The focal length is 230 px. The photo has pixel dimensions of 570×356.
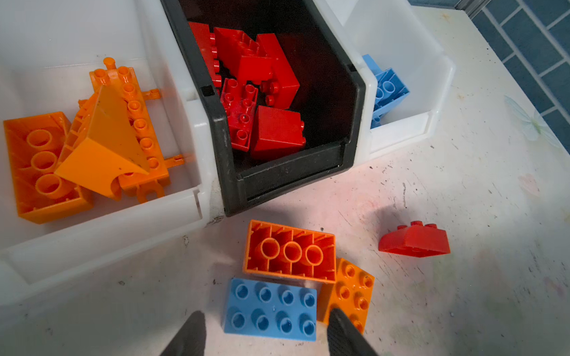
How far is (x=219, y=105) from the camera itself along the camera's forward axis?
12.5cm

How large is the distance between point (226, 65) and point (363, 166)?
17.1cm

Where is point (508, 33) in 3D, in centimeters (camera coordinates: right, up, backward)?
(44.5, 27.2, -50.5)

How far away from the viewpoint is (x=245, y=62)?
7.64 inches

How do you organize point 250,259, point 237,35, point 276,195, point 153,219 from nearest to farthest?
1. point 153,219
2. point 250,259
3. point 276,195
4. point 237,35

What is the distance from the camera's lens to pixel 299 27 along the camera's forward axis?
0.668ft

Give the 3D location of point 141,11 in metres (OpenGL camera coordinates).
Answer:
(-0.100, 0.108, -0.153)

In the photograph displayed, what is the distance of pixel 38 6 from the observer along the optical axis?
14.4 centimetres

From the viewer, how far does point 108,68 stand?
0.175 m

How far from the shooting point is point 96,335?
0.128m

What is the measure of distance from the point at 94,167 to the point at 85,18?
119mm

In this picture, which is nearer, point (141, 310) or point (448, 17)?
point (141, 310)

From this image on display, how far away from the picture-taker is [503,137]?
1.223ft

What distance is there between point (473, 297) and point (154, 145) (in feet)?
1.066

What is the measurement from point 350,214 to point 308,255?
7.8cm

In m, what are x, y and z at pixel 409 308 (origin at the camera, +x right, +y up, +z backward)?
(0.111, -0.110, -0.210)

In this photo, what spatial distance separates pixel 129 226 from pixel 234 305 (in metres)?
0.080

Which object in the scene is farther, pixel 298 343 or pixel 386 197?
pixel 386 197

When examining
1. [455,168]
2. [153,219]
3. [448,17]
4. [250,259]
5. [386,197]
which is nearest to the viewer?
[153,219]

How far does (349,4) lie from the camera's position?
0.280 metres

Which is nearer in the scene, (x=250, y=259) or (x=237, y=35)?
(x=250, y=259)

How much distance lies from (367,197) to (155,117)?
215 millimetres

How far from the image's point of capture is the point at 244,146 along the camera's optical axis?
18.7 cm
